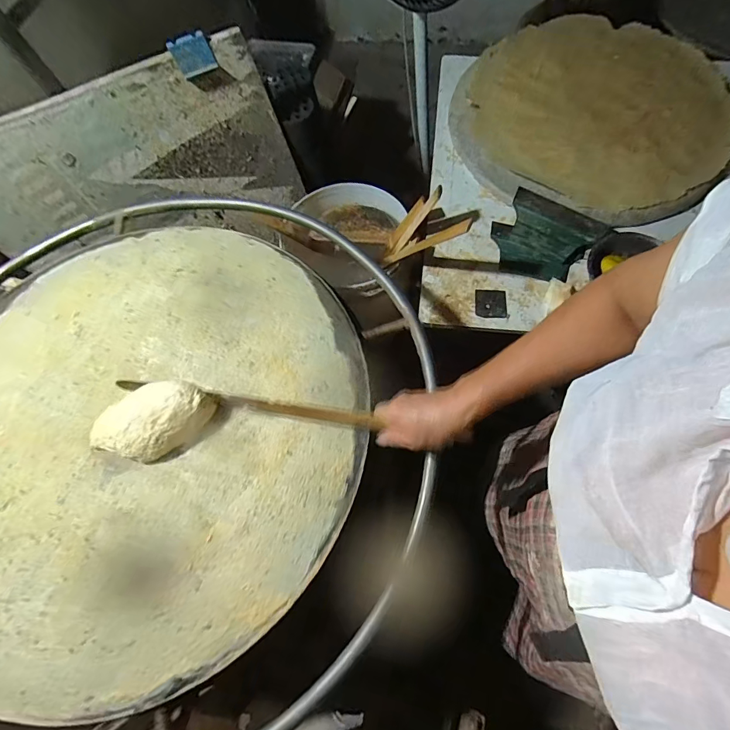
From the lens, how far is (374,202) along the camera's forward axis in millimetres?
981

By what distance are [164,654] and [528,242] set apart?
84.8 centimetres

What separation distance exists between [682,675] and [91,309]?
791 millimetres

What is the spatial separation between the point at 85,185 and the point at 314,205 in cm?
43.8

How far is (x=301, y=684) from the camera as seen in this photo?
108.4cm

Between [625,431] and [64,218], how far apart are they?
1.054 meters

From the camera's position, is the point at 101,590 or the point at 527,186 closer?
the point at 101,590

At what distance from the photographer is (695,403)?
20.6cm

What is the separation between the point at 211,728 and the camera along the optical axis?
643 mm

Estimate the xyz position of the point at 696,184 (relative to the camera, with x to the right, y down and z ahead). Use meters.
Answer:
(0.687, -0.373, 0.786)

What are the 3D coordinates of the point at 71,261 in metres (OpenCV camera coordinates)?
(-0.464, -0.167, 0.730)

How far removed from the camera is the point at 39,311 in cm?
69.8

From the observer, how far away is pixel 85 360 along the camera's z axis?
0.655 m

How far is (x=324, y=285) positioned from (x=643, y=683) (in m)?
0.568

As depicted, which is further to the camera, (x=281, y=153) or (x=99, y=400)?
(x=281, y=153)

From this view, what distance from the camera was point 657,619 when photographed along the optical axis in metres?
0.213

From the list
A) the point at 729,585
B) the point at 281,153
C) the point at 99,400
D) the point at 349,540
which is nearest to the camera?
the point at 729,585

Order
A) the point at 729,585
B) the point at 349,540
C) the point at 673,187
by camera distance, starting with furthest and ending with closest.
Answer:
the point at 349,540, the point at 673,187, the point at 729,585

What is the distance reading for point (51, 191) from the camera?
86.2cm

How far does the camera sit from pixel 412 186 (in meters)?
1.494

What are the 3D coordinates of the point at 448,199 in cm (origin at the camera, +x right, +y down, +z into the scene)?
(19.2, -37.0, 91.3)

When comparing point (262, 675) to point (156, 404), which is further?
point (262, 675)

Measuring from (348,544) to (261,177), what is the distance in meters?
1.071
